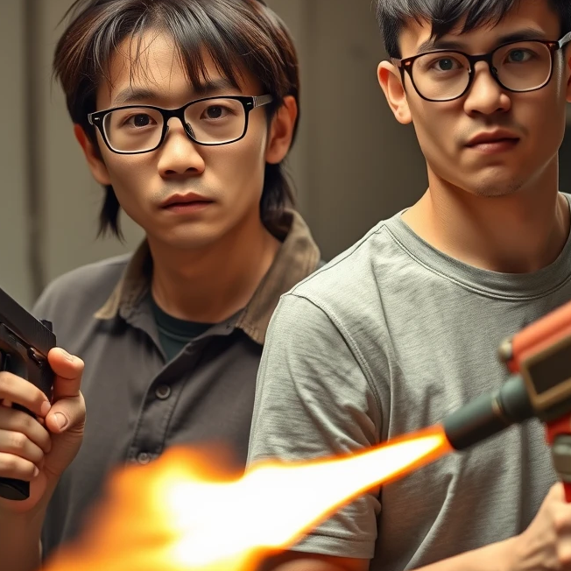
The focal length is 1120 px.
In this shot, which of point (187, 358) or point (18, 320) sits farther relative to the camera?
point (187, 358)

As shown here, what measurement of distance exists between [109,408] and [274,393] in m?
0.48

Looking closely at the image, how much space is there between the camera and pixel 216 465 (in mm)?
1528

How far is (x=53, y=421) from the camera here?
4.57 ft

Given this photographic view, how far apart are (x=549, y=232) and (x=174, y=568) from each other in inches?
27.4

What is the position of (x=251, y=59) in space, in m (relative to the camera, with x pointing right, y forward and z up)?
(-0.05, 1.60, 0.32)

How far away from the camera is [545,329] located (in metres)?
0.92

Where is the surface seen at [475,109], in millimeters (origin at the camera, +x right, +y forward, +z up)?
(201, 1166, 186)

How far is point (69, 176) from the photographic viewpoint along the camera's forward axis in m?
4.22

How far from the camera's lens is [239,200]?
1537 mm

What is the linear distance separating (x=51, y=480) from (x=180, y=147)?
1.55 feet

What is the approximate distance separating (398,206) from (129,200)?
364cm

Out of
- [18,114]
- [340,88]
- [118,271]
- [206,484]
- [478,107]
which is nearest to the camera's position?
[478,107]

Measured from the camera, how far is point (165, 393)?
5.20ft

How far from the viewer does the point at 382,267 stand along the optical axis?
1280 mm

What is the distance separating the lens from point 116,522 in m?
1.58

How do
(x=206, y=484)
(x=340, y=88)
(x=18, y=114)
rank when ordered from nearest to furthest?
1. (x=206, y=484)
2. (x=18, y=114)
3. (x=340, y=88)

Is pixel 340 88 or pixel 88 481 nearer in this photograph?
pixel 88 481

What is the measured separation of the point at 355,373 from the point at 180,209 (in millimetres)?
421

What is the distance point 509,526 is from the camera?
47.1 inches

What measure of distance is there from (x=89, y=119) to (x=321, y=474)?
0.70 meters

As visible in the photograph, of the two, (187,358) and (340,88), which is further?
(340,88)

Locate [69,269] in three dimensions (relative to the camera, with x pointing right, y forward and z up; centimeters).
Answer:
(-83, 434, 6)
